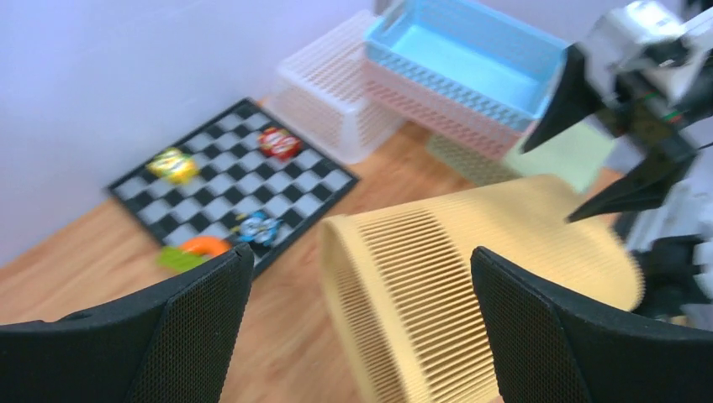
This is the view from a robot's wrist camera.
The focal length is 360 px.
(1) In this picture, how far from the camera is the spot at [126, 51]?
A. 80.5 centimeters
B. 122.9 centimeters
C. 52.7 centimeters
D. 187.7 centimeters
Solution: C
(2) What is the distance between the camera and the spot at [164, 380]?
A. 3.4 centimeters
B. 2.1 centimeters
C. 8.3 centimeters
D. 5.3 centimeters
Solution: C
(3) what depth is the spot at [229, 373] at
A. 49.8 centimeters
B. 11.5 centimeters
C. 23.9 centimeters
Solution: A
